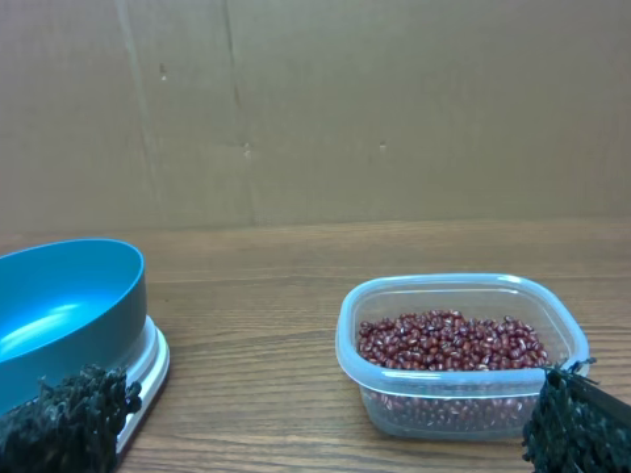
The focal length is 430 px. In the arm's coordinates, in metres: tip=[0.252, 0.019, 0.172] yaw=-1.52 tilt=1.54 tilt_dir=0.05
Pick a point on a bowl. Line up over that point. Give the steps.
Bowl: at (38, 314)
Going straight down, the gripper lands: below the image
Offset right in the image: about -0.269 m
Offset up in the image: about 0.230 m
Image right, in the arm's axes = (cos(yaw), sin(yaw)) = (cos(-1.52), sin(-1.52)) = (0.051, -0.999)
Image up, in the arm's axes = (-sin(yaw), cos(yaw)) = (0.999, 0.051)
Move = offset right * image right + offset up * image up = -0.269 * (0.051, -0.999) + 0.230 * (0.999, 0.051) = (0.216, 0.280) m
Target = tip + move = (0.252, 0.019) + (0.216, 0.280) = (0.468, 0.299) m
Distance to move = sqrt(0.216^2 + 0.280^2) = 0.354 m
Lined up already (within 0.02 m)? 0.354 >= 0.02, so no
